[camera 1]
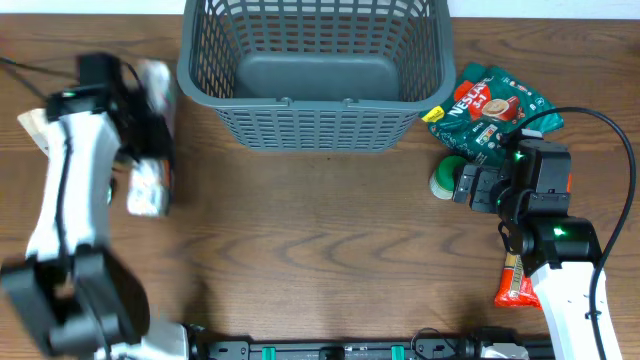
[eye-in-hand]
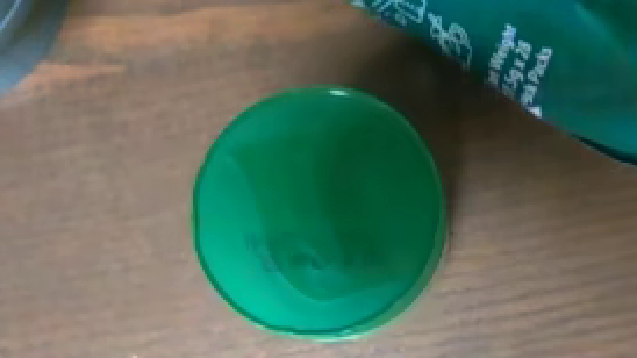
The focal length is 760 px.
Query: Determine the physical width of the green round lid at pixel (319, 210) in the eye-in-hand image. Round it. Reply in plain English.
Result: About 7 centimeters across.
